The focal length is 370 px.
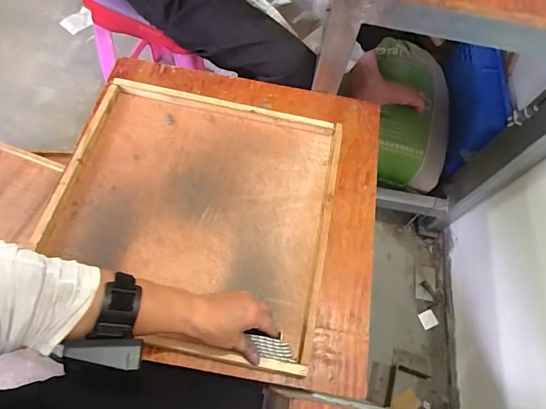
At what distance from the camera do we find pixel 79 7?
4.668 feet

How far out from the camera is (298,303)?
51.9 centimetres

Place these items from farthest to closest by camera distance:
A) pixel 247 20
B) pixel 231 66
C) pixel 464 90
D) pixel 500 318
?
pixel 464 90
pixel 500 318
pixel 231 66
pixel 247 20

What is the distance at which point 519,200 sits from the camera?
84.7 cm

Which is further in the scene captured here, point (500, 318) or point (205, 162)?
point (500, 318)

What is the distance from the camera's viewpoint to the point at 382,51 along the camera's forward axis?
1041 millimetres

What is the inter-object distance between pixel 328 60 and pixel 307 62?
63mm

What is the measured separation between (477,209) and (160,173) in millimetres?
826

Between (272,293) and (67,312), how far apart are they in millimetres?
260

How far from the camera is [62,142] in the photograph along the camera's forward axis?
119.8cm

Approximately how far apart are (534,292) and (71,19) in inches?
66.07

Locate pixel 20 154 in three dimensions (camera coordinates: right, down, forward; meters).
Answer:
(-0.633, -0.126, 0.927)

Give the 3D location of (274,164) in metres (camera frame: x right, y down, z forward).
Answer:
(0.003, -0.065, 0.605)

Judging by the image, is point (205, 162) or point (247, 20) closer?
point (205, 162)

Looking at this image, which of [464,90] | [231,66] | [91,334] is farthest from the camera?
[464,90]

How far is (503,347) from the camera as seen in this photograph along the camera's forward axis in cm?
81.7

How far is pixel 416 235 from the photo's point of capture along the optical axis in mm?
1167

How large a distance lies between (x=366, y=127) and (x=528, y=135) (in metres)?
0.352

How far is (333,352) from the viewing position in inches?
19.99

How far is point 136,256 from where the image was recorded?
20.71 inches

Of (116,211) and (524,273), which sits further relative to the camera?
(524,273)

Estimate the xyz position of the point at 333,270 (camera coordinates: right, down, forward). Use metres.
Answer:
(0.090, 0.099, 0.551)
